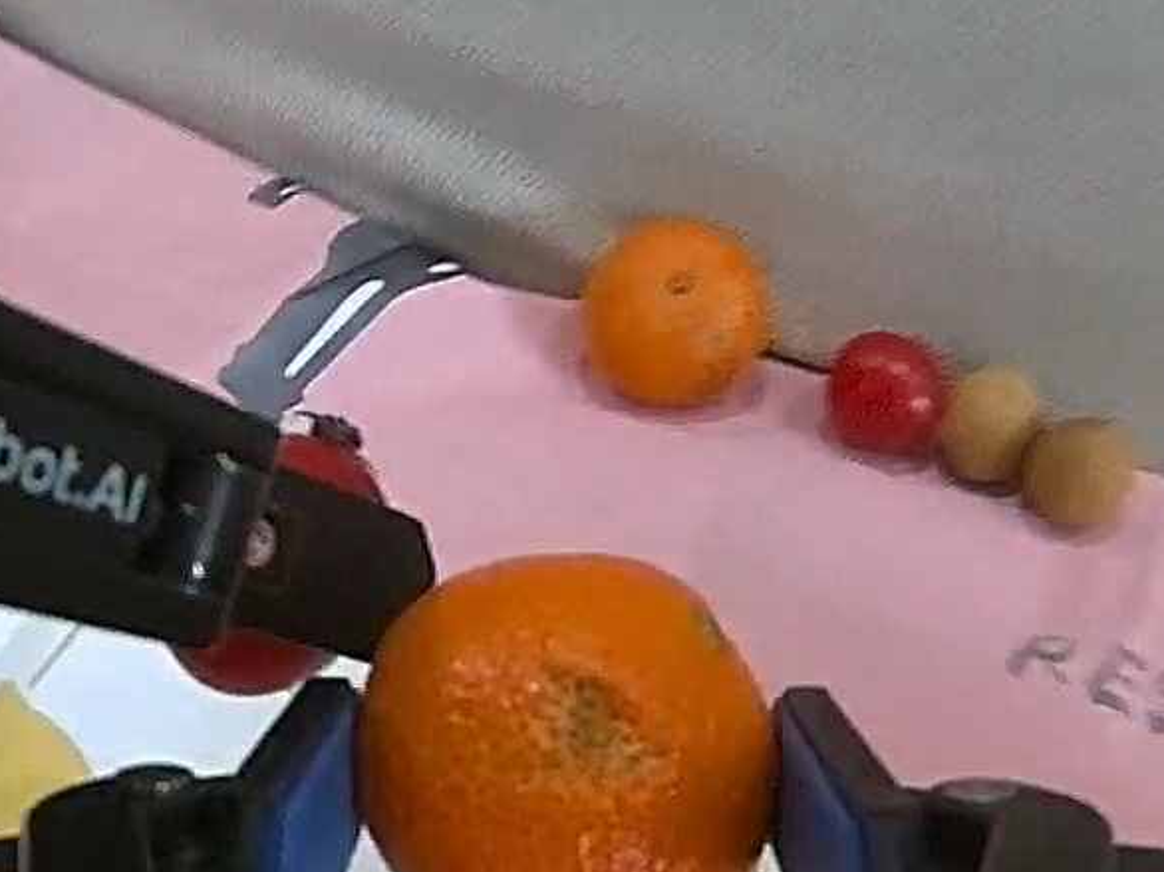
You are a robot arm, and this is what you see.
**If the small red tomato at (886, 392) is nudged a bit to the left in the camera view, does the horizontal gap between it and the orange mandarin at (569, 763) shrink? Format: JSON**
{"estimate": "yes"}

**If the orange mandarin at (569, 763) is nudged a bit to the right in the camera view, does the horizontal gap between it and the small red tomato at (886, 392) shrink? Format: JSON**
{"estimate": "yes"}

